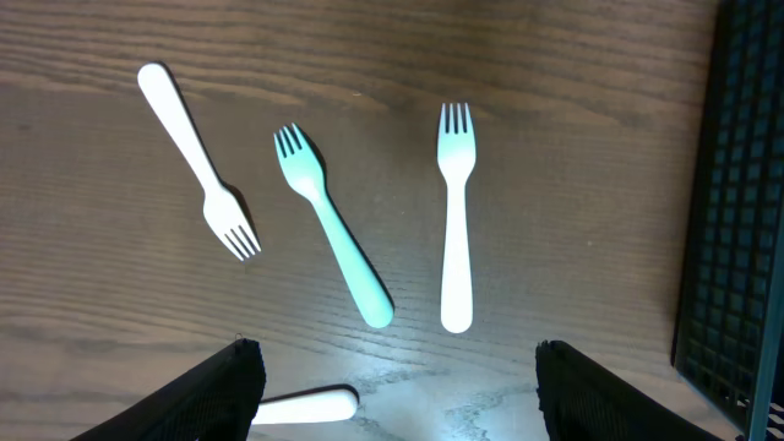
[request] In the approach direction, what's the distance between the fingertips and the white fork near column 224, row 214?
[reply] 18.7 cm
[request] Is the white fork near column 224, row 214 sitting left or right of the fingertips?
[reply] left
[request] From the fingertips, how far forward (along the gripper axis) is the white handle near column 156, row 81?
[reply] 23.4 cm
